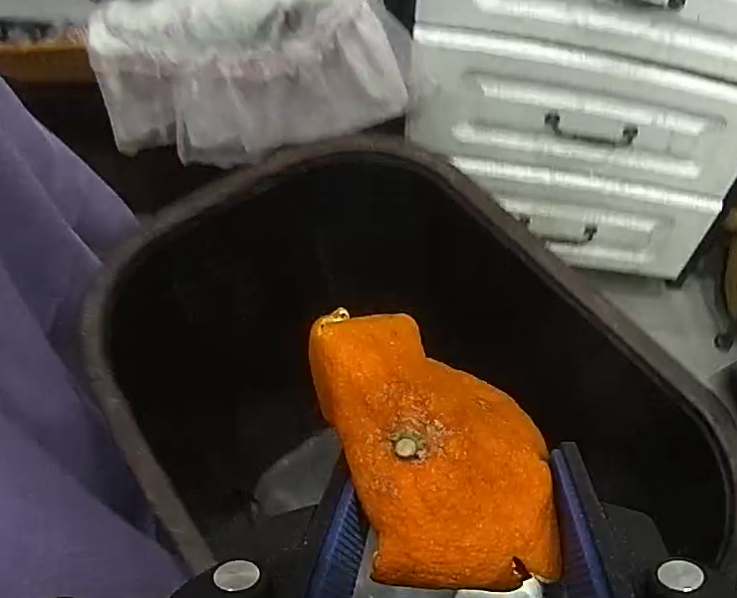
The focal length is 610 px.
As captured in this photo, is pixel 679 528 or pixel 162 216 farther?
pixel 162 216

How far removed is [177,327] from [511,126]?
48.6 centimetres

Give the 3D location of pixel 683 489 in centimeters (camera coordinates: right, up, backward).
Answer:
(14.3, -8.9, -24.5)

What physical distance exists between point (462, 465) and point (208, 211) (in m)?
0.23

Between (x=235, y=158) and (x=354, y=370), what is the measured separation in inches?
25.78

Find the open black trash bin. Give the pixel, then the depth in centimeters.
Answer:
(658, 376), 24.2 centimeters

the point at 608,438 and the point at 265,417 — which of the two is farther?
the point at 265,417

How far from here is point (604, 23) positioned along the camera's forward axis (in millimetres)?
549

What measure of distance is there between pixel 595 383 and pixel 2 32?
0.87 m

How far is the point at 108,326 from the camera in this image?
265mm

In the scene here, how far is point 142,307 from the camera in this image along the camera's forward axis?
0.30m

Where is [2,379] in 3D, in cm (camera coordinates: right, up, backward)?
(-11.6, -2.4, -16.6)

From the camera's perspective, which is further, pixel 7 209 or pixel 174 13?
pixel 174 13

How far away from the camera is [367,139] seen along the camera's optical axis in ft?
1.07

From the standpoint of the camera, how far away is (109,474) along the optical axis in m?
0.23

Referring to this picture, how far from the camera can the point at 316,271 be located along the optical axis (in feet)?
1.24

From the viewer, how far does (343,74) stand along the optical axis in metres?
0.61

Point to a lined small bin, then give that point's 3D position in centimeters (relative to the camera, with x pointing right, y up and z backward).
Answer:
[241, 56], at (-14.0, 25.4, -60.4)

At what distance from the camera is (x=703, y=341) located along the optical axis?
85.3cm

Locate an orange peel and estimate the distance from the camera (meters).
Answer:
(430, 454), 0.106 meters
